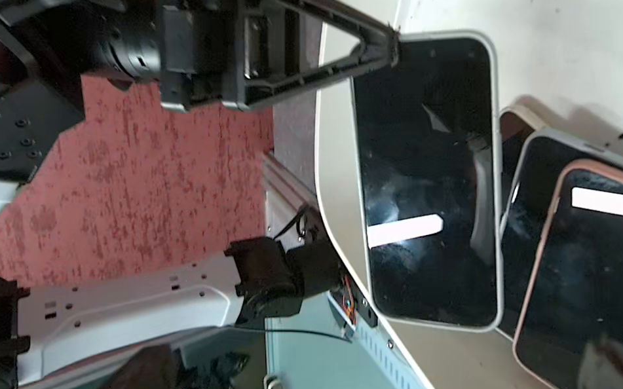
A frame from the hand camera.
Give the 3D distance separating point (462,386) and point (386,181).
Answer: roughly 16.7 centimeters
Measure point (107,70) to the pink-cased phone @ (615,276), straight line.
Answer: Around 31.0 centimeters.
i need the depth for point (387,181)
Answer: Depth: 24.0 centimeters.
